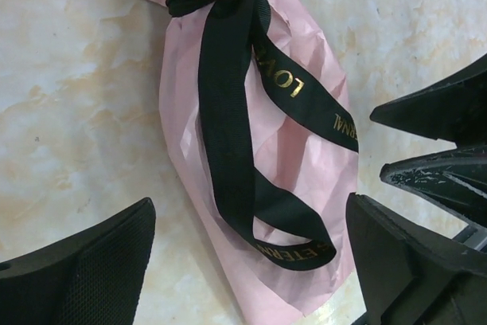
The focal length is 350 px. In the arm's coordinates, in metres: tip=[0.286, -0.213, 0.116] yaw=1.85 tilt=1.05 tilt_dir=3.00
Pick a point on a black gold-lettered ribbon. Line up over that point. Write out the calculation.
Black gold-lettered ribbon: pixel (247, 197)
Where the gripper would land: (212, 198)
Gap right in the image: about 0.014 m
Gap up in the image: about 0.001 m
Image right, in the arm's axes = (cos(yaw), sin(yaw)) = (cos(1.85), sin(1.85)) = (-0.276, 0.961)
Image up, in the arm's axes = (-sin(yaw), cos(yaw)) = (-0.961, -0.276)
Move = gap right * image right + gap up * image up = 0.014 * (-0.276, 0.961) + 0.001 * (-0.961, -0.276) = (-0.005, 0.013) m
Target = tip + move = (0.286, -0.213) + (-0.005, 0.013) = (0.281, -0.200) m
Length of the move = sqrt((-0.005)^2 + 0.013^2) = 0.014 m
Lined up before moving (within 0.02 m)? 0.014 < 0.02, so yes
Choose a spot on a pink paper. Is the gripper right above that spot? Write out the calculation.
Pink paper: pixel (306, 165)
Where the gripper would land: (212, 198)
Gap right in the image: about 0.075 m
Gap up in the image: about 0.019 m
Image right, in the arm's axes = (cos(yaw), sin(yaw)) = (cos(1.85), sin(1.85)) = (-0.276, 0.961)
Image up, in the arm's axes = (-sin(yaw), cos(yaw)) = (-0.961, -0.276)
Move = gap right * image right + gap up * image up = 0.075 * (-0.276, 0.961) + 0.019 * (-0.961, -0.276) = (-0.039, 0.067) m
Target = tip + move = (0.286, -0.213) + (-0.039, 0.067) = (0.247, -0.146) m
Length of the move = sqrt((-0.039)^2 + 0.067^2) = 0.078 m
Lined up (within 0.02 m)? 0.078 >= 0.02, so no
